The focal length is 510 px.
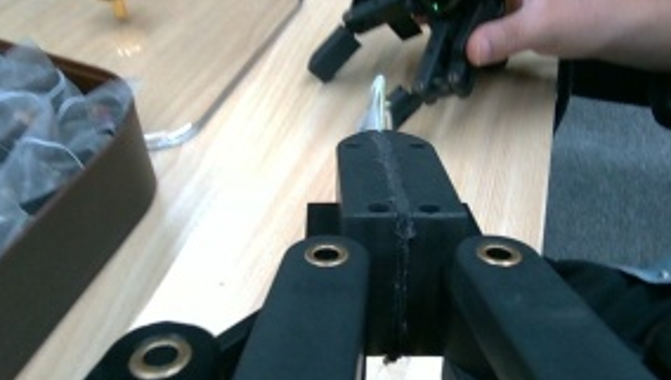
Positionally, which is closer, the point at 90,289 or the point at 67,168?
the point at 67,168

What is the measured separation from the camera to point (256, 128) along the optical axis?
0.353 m

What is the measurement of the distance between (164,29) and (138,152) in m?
0.191

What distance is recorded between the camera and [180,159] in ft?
1.080

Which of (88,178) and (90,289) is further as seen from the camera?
(90,289)

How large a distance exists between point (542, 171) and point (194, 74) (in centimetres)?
25.9

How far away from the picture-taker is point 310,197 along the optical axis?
1.031 feet

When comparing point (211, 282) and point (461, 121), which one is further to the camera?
point (461, 121)

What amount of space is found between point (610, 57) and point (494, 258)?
0.324m

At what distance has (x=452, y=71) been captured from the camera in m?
0.312

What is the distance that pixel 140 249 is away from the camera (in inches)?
11.12

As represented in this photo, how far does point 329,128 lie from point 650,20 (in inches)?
8.65

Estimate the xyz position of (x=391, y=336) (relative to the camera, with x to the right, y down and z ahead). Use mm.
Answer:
(10, 26, 92)

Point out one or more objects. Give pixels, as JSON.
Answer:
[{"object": "thin pale packet", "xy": [379, 107]}]

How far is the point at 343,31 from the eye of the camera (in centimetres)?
36.7

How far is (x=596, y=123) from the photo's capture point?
135.0 cm

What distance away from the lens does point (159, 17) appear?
17.22 inches

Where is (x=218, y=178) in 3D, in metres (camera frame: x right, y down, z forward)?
(-0.072, -0.007, 0.320)
